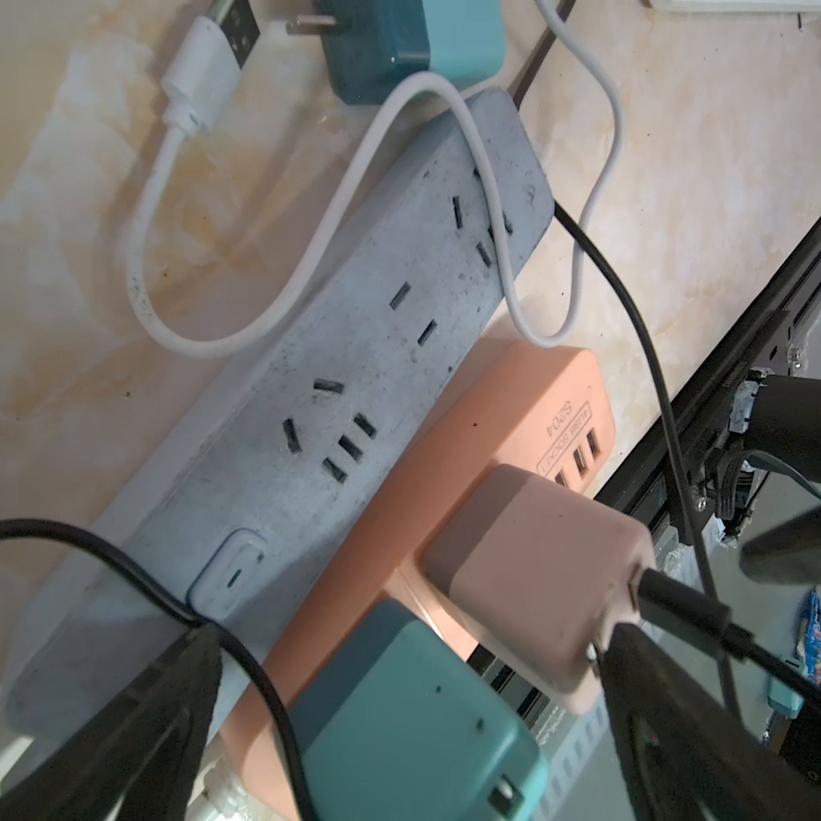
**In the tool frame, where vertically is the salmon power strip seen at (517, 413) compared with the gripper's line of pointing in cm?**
up 1.6 cm

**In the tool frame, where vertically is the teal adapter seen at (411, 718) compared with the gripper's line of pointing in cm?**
down 0.8 cm

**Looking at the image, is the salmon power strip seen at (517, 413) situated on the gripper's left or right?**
right

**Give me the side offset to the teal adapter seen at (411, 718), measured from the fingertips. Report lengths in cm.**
right 0.2 cm

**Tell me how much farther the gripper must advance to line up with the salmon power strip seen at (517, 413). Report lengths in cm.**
approximately 7.0 cm

